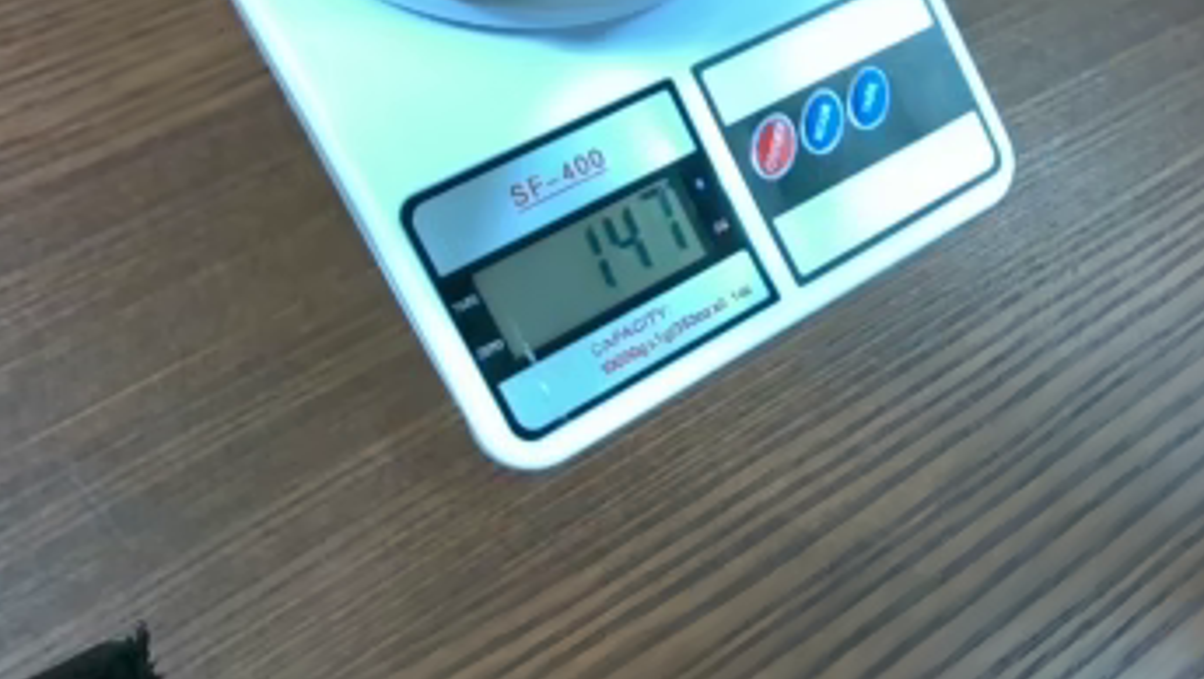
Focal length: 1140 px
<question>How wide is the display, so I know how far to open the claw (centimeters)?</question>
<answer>2.1 cm.</answer>
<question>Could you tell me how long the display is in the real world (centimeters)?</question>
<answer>4.9 cm.</answer>
